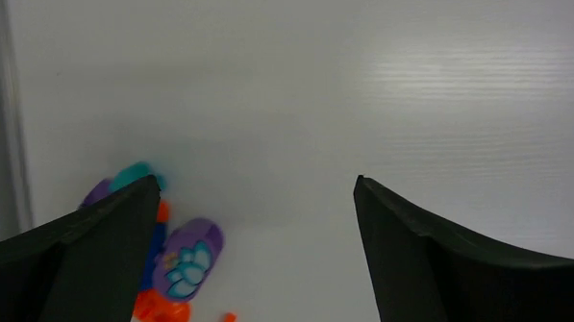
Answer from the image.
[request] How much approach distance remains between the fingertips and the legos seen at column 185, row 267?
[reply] 2.8 cm
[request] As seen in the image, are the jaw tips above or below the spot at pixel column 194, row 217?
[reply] above
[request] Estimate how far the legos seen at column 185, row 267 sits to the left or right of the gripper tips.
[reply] left 6.0 cm
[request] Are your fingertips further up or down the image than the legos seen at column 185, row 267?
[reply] up
